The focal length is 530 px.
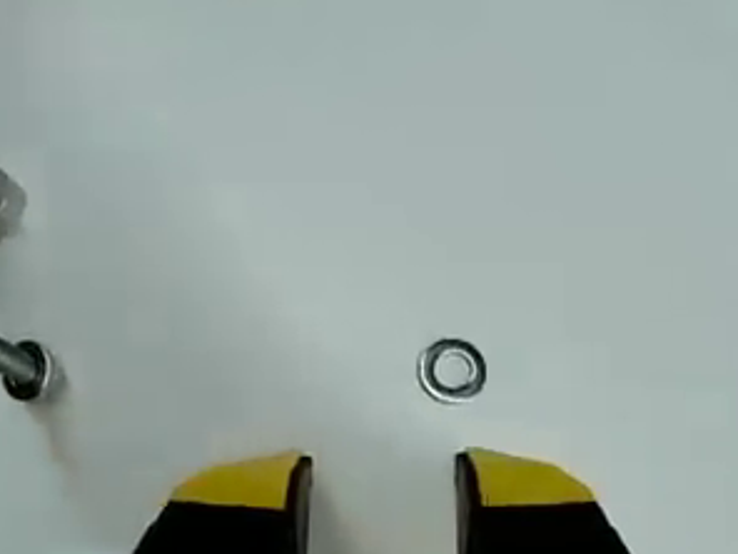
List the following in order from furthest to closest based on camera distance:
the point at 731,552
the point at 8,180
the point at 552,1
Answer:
1. the point at 552,1
2. the point at 8,180
3. the point at 731,552

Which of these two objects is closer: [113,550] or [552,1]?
[113,550]

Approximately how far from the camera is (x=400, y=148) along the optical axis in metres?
0.18

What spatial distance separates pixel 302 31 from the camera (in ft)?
0.69

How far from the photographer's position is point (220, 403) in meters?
0.14

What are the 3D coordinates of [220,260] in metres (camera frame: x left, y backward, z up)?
(0.047, -0.163, 0.005)

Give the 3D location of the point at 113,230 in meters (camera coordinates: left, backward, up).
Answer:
(0.089, -0.168, 0.015)

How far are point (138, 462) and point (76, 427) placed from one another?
0.02 metres

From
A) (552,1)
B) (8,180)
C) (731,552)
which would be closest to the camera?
(731,552)

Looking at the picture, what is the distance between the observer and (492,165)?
0.18 m

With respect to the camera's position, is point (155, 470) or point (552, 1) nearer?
point (155, 470)

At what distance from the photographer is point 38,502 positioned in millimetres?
128

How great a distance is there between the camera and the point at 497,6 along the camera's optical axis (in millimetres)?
218

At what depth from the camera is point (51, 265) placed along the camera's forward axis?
0.533ft

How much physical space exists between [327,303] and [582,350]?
78 mm

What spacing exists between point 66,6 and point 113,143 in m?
0.13

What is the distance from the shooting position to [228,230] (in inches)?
6.60

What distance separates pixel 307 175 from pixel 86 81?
12.3cm

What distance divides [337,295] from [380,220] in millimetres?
29

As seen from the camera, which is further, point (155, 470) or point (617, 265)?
point (617, 265)

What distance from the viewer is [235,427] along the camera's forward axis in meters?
0.14

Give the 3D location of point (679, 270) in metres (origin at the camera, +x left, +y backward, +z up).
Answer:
(-0.106, -0.159, 0.000)

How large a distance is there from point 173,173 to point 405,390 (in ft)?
0.36
